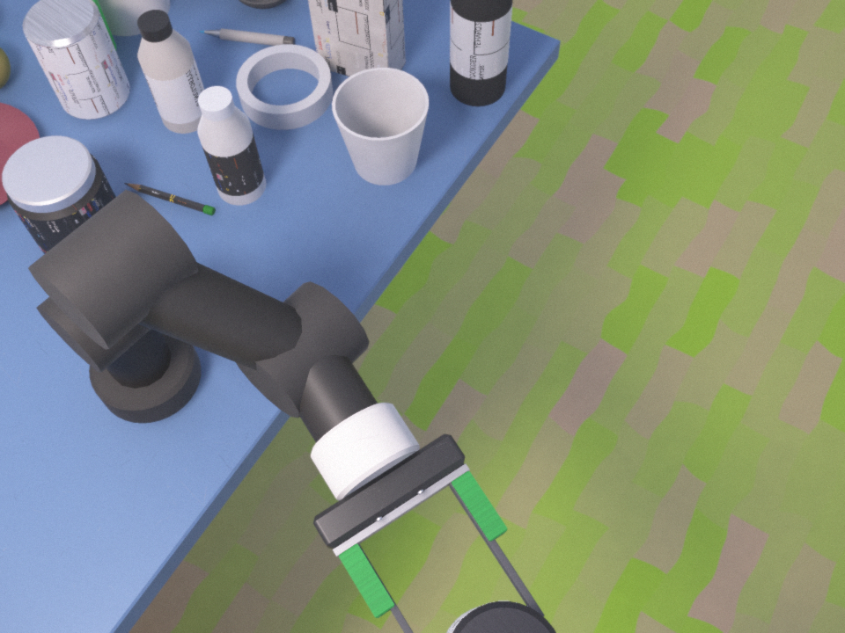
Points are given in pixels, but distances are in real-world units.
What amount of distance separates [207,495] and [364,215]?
31.0 centimetres

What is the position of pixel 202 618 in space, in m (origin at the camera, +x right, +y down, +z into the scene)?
(-0.333, 0.458, 1.387)

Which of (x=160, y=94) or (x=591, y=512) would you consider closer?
(x=160, y=94)

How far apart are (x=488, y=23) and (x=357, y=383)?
16.08 inches

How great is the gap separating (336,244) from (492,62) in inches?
9.54

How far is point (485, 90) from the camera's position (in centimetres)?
94.7

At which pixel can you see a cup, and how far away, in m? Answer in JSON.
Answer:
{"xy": [382, 116], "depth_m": 0.926}

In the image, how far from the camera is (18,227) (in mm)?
902

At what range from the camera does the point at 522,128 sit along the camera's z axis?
1.855m

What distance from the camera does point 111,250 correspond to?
543 mm

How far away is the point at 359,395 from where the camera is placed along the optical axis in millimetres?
643

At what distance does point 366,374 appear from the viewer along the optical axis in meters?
1.587

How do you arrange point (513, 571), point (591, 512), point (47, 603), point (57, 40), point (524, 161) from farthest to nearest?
1. point (524, 161)
2. point (591, 512)
3. point (57, 40)
4. point (47, 603)
5. point (513, 571)

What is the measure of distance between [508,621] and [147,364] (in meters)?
0.367

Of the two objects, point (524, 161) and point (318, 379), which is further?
point (524, 161)

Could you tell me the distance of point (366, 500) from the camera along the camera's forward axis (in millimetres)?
627

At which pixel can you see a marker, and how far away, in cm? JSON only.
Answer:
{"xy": [251, 37], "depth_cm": 101.2}

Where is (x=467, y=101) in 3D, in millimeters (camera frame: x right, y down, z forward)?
(48, -227, 964)

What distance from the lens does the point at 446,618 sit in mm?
1380
